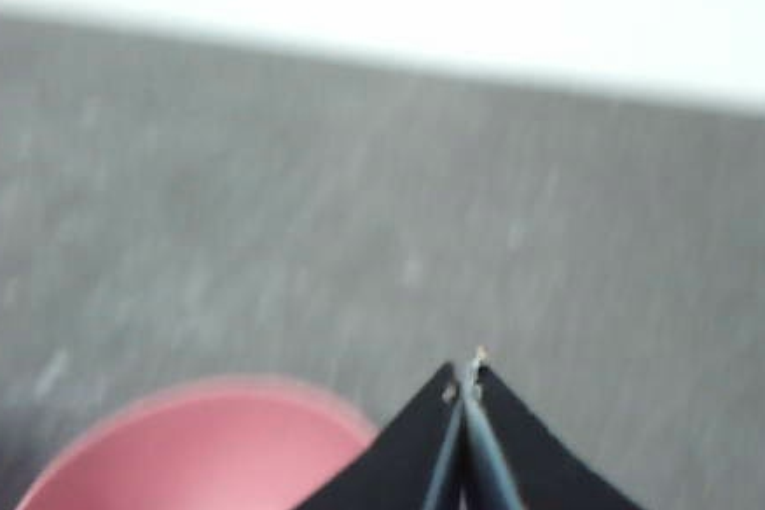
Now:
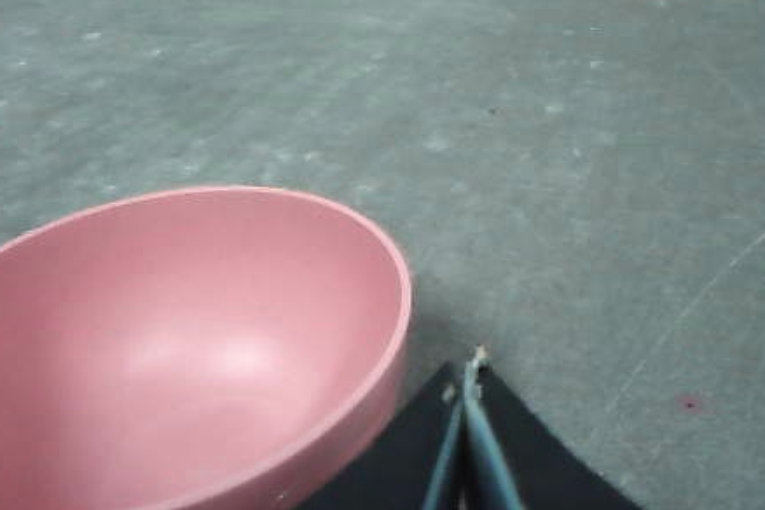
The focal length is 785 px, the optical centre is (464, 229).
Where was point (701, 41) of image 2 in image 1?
[653, 151]
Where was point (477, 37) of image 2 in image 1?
[452, 133]
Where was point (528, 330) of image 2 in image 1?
hidden
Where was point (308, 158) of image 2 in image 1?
[300, 278]
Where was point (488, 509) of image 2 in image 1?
on the gripper
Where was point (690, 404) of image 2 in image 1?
out of view
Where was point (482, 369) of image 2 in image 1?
on the gripper
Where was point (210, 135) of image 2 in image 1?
[210, 246]
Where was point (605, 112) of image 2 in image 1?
[564, 236]
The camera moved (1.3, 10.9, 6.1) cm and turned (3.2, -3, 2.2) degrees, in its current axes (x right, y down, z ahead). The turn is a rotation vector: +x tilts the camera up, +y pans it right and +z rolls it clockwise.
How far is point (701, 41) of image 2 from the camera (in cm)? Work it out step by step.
Match in image 1: (653, 151)
Lens distortion: small
Corrected for the turn = (653, 151) rotated by (-3.2, 3, -2.2) degrees = (694, 186)
Disparity in y = 186 - 41 = 145 px
Pixels from centre = 186 - 229 = -43 px
Depth = (focal length * move down - pixels from centre * move ahead) / disparity = (785 * 10.9 - (-43) * 6.1) / 145 = (8556.5 - (-262.3)) / 145 = 8818.8 / 145 = 60.8 cm
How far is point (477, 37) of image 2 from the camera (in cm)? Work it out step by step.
Match in image 1: (452, 133)
Lens distortion: small
Corrected for the turn = (452, 133) rotated by (-3.2, 3, -2.2) degrees = (490, 177)
Disparity in y = 177 - 37 = 140 px
Pixels from centre = 177 - 229 = -52 px
Depth = (focal length * move down - pixels from centre * move ahead) / disparity = (785 * 10.9 - (-52) * 6.1) / 140 = (8556.5 - (-317.2)) / 140 = 8873.7 / 140 = 63.4 cm
